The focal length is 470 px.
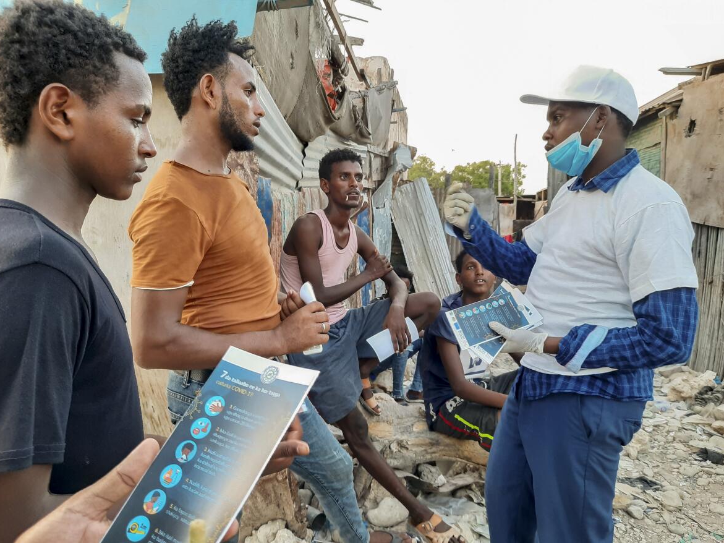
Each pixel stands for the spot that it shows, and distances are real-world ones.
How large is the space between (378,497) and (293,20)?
123 inches

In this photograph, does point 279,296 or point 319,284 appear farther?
point 319,284

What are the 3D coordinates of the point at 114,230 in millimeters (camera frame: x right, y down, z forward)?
(-1181, -196, 2249)

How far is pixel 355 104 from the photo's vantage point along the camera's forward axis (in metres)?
6.30

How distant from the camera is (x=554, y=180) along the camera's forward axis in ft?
10.8

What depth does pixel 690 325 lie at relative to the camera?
5.00 ft

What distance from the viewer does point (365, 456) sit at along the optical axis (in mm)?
2615

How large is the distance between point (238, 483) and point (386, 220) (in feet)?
24.5

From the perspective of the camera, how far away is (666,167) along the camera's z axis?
7.01 meters

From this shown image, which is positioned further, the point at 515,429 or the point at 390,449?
the point at 390,449

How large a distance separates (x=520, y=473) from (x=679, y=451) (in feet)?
9.82

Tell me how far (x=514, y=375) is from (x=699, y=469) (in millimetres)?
1850

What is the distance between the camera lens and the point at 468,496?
3152mm

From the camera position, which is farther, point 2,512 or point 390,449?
point 390,449

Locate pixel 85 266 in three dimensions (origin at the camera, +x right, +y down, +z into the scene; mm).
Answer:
(-497, -9, 848)

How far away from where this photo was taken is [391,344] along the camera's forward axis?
2.88m

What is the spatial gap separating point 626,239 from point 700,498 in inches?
115

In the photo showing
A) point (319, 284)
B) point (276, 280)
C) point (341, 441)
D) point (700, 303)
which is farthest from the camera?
point (700, 303)

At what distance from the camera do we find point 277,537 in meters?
2.34

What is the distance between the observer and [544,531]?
1752 millimetres

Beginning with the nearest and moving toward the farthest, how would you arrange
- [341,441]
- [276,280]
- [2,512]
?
[2,512], [276,280], [341,441]

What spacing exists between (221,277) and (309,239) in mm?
1306

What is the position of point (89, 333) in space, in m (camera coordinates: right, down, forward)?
(-0.49, 0.11, 0.84)
